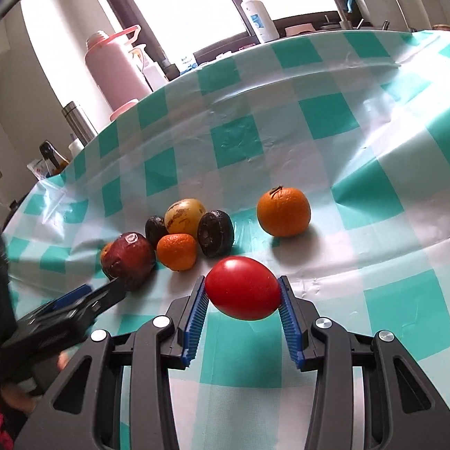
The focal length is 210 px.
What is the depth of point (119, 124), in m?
0.288
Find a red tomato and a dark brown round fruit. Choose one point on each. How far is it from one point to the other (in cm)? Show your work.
Red tomato: pixel (240, 286), depth ≈ 9.8 cm
Dark brown round fruit: pixel (215, 233), depth ≈ 18.8 cm
Gap across the image ≈ 3.3 cm
Depth gap = 18.8 - 9.8 = 9.0 cm
Total distance = sqrt(gap across the image^2 + depth gap^2) = sqrt(3.3^2 + 9.0^2) = 9.6 cm
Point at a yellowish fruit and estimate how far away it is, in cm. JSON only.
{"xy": [182, 217], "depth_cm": 20.3}
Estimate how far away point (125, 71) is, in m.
0.393
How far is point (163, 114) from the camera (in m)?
0.261
